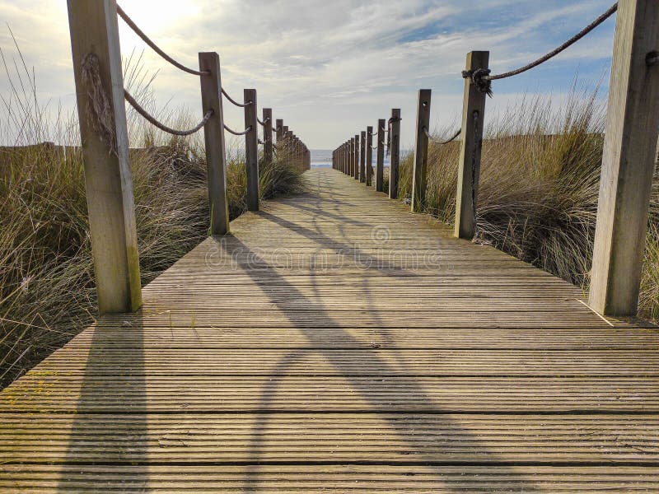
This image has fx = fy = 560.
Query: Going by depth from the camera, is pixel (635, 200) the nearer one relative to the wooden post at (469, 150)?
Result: Yes.
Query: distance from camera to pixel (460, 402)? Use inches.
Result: 56.3 in from the camera.
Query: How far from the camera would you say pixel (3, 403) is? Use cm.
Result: Depth: 141.8 cm.
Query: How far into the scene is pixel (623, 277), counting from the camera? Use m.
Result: Pixel (623, 277) sits about 1.843 m away.
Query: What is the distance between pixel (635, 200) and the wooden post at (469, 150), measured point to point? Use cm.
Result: The distance is about 125.5 cm.
